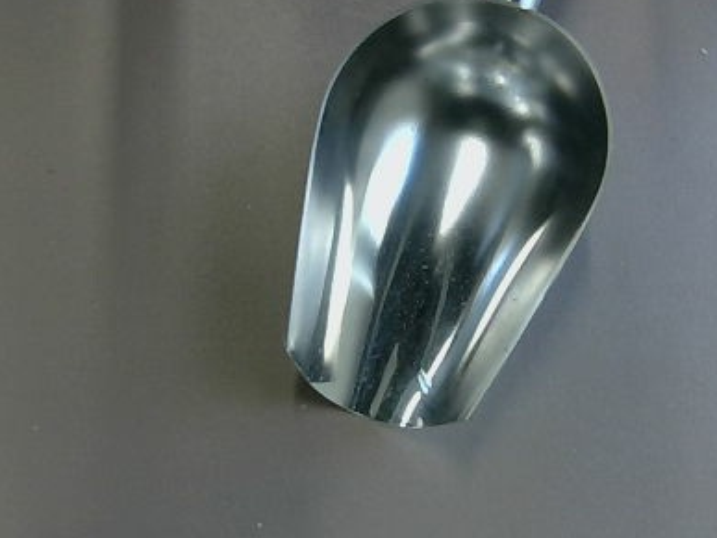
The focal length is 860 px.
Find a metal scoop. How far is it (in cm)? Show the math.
Pixel: (449, 227)
Edge pixels: (321, 108), (607, 163)
Size in the image = sqrt((607 - 321)^2 + (163 - 108)^2) = 291 px
Actual size: about 9.8 cm
Depth = focal length * actual size / size in the image = 860 * 9.8 / 291 = 29.0 cm
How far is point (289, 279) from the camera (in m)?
0.326
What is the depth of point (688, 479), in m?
0.313
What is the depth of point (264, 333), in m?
0.323
